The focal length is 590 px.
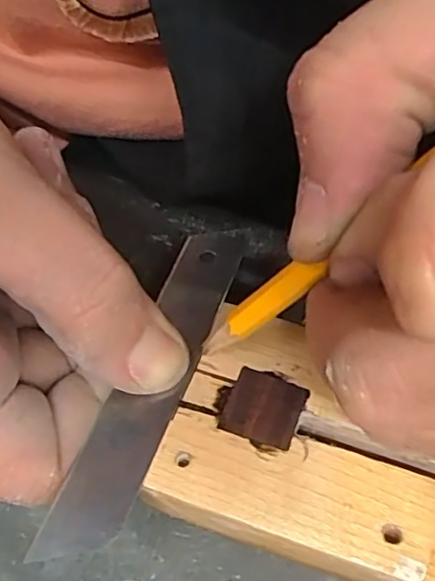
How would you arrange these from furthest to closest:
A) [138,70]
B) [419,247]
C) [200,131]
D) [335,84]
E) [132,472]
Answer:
[138,70] > [200,131] > [132,472] > [335,84] > [419,247]

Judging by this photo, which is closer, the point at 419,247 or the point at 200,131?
the point at 419,247

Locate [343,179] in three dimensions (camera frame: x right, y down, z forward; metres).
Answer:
(0.023, -0.020, 0.112)

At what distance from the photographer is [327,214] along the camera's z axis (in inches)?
4.59

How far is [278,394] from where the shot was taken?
5.83 inches

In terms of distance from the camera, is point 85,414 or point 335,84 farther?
point 85,414

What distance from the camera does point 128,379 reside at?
5.66 inches

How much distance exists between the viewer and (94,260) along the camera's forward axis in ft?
0.43

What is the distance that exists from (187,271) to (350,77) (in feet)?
0.26

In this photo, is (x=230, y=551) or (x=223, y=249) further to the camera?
(x=223, y=249)

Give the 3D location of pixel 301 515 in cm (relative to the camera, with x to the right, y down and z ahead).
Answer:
(1.9, 5.1, 13.0)

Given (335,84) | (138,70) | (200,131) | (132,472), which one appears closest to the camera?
(335,84)

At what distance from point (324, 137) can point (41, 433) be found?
88 mm

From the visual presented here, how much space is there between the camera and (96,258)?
0.13m

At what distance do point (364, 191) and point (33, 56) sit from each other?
159 millimetres

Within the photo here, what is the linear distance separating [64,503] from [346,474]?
6.6cm

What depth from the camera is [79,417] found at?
0.14m

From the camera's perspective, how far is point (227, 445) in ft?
0.46

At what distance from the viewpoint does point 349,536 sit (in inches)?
4.98

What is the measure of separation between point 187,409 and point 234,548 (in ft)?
0.14

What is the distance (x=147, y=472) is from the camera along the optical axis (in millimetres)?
137

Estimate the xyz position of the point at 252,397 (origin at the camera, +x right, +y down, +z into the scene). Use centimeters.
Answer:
(0.9, 2.7, 14.8)
